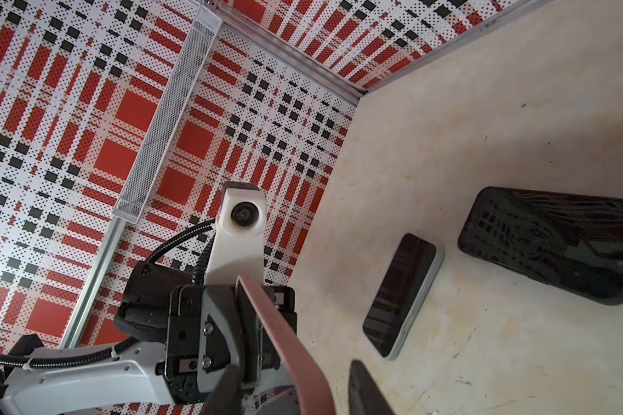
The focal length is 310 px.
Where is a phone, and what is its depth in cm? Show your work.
Position in the image: (417, 260)
Edges: (376, 348), (426, 241)
Apparent size = √((426 - 376)² + (348 - 241)²) = 118 px
Real size ≈ 14.5 cm
Depth = focal length × real size / apparent size = 310 × 14.5 / 118 = 38.1 cm
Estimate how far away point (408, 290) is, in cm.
38.7
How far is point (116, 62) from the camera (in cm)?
69.4
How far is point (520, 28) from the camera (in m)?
0.40
